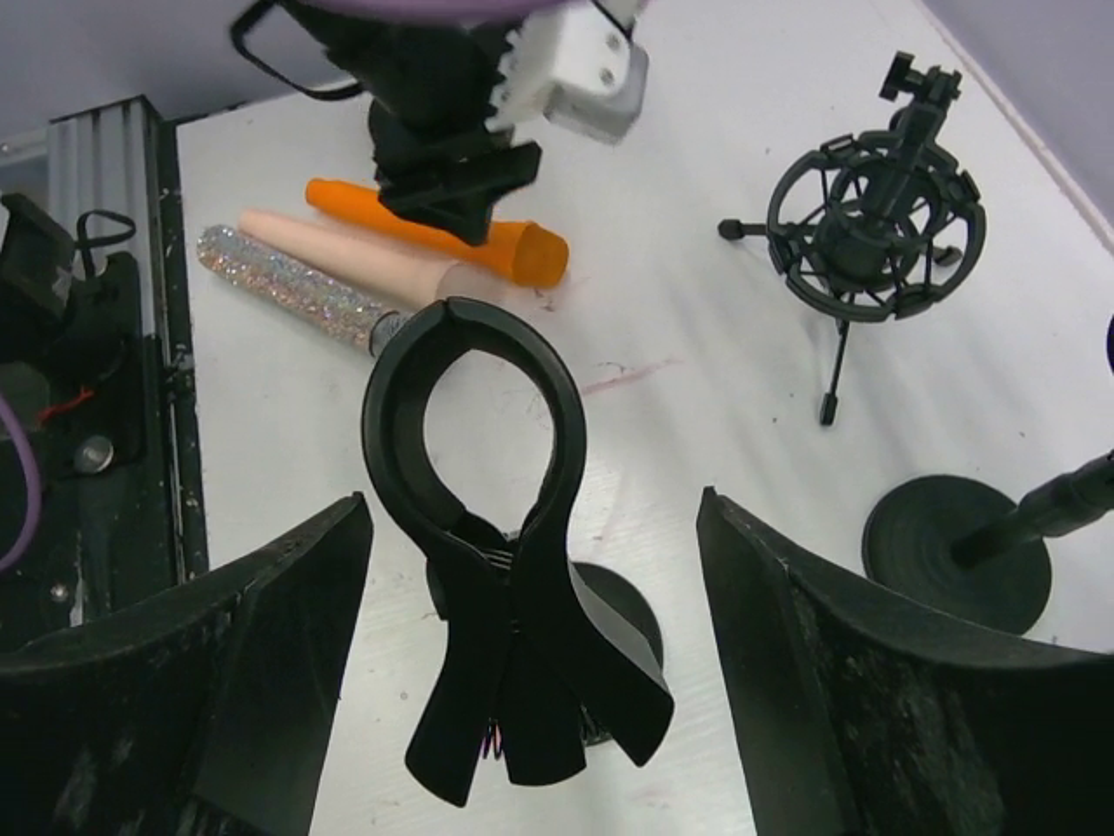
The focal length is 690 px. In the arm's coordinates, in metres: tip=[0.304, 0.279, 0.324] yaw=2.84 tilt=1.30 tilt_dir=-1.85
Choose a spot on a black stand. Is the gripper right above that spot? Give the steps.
Black stand: pixel (949, 540)
Spot straight below the gripper: (533, 511)
Offset right in the picture ≈ 0.233 m
Offset up in the picture ≈ 0.063 m, after correcting for the viewing angle (in raw pixels, the point is below the landing spot)
Picture right, in the arm's axes = (cos(yaw), sin(yaw)) = (cos(2.84), sin(2.84)) = (-0.955, 0.297)
Picture up, in the arm's axes = (-sin(yaw), cos(yaw)) = (-0.297, -0.955)
Move = offset right * picture right + offset up * picture up = 0.233 * (-0.955, 0.297) + 0.063 * (-0.297, -0.955) = (-0.241, 0.009) m
Target = tip + move = (0.304, 0.279) + (-0.241, 0.009) = (0.063, 0.288) m
Length of the move = sqrt((-0.241)^2 + 0.009^2) = 0.241 m
Lined up (within 0.02 m)? 0.241 >= 0.02, so no
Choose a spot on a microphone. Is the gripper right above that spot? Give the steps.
Microphone: pixel (867, 256)
Spot straight below the gripper: (533, 511)
Offset right in the picture ≈ 0.142 m
Offset up in the picture ≈ 0.155 m
Picture right, in the arm's axes = (cos(yaw), sin(yaw)) = (cos(2.84), sin(2.84)) = (-0.955, 0.297)
Picture up, in the arm's axes = (-sin(yaw), cos(yaw)) = (-0.297, -0.955)
Move = offset right * picture right + offset up * picture up = 0.142 * (-0.955, 0.297) + 0.155 * (-0.297, -0.955) = (-0.182, -0.106) m
Target = tip + move = (0.304, 0.279) + (-0.182, -0.106) = (0.122, 0.173) m
Length of the move = sqrt((-0.182)^2 + (-0.106)^2) = 0.211 m
Lined up (within 0.02 m)? 0.211 >= 0.02, so no
